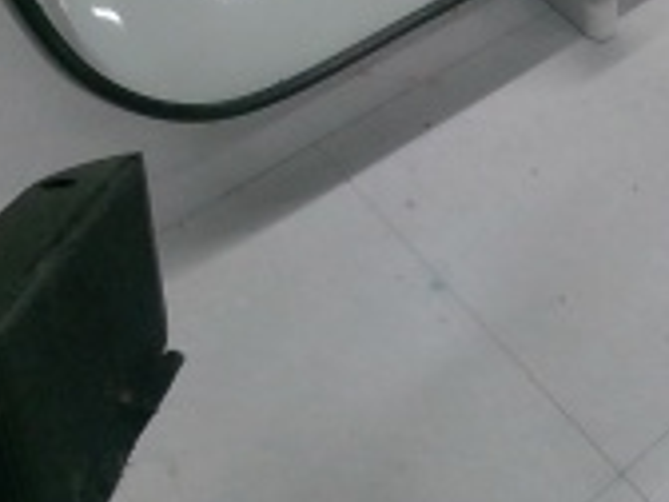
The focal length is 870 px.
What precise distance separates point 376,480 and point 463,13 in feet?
0.387

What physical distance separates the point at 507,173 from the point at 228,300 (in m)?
0.065

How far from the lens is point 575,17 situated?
0.206m

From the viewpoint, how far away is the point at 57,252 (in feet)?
0.275

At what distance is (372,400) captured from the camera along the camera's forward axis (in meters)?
0.159

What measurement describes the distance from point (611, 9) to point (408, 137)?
0.059 m

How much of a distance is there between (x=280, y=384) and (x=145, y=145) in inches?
2.50

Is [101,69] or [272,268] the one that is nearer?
[101,69]

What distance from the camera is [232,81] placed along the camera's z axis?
0.522ft

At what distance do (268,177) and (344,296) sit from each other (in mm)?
33

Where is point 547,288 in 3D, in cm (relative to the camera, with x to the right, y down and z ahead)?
(4.3, 0.8, 17.0)

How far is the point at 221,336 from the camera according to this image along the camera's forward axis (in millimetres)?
166

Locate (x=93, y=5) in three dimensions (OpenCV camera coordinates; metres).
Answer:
(-0.038, -0.039, 0.147)

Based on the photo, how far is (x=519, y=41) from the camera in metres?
0.206

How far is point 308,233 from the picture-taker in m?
0.178

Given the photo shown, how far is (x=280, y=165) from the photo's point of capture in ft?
0.615

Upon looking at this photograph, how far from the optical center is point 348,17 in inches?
6.55

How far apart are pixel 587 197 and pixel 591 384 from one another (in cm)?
4.4

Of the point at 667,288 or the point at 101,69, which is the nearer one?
the point at 101,69

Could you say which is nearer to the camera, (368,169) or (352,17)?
(352,17)

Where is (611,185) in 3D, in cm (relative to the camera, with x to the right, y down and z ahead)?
(6.0, -1.4, 18.4)
